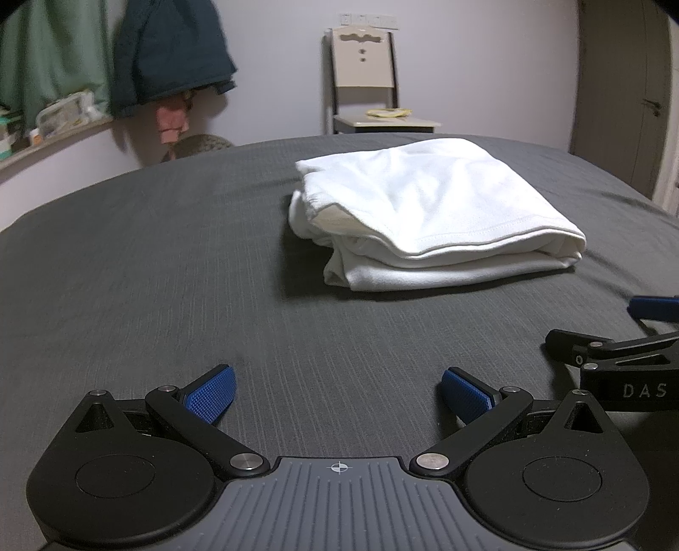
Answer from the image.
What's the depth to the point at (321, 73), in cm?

139.7 centimeters from the camera.

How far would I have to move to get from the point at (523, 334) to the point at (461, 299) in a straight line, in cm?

About 4.4 centimeters.

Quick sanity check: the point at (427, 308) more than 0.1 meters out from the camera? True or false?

True

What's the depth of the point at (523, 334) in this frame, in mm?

Roughly 154 millimeters from the viewpoint.

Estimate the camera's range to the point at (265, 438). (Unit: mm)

I'd estimate 118 millimeters.

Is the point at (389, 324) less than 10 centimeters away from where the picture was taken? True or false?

False

